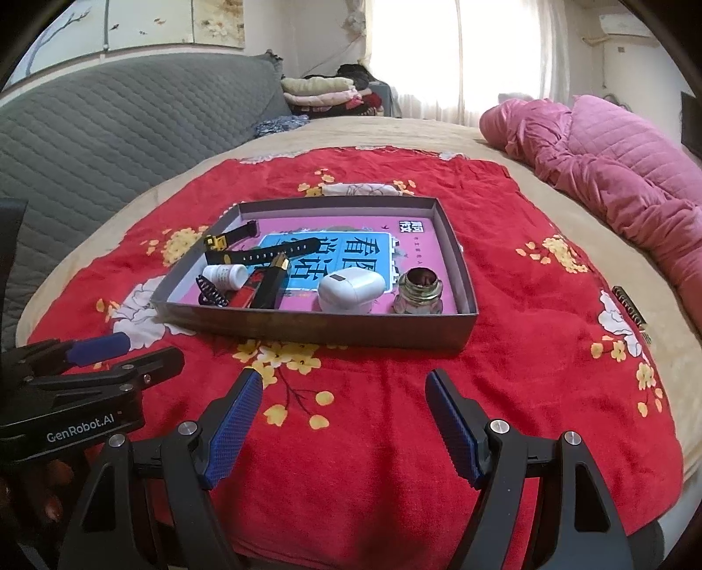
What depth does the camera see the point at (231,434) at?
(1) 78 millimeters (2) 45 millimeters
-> (1)
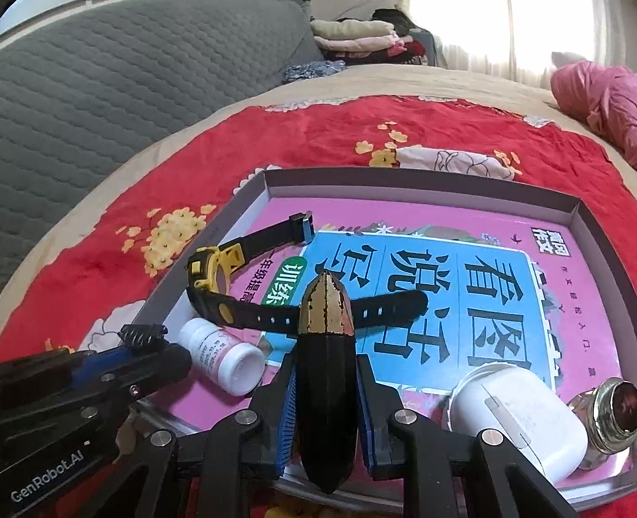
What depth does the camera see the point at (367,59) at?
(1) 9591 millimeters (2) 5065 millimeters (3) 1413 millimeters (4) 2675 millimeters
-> (3)
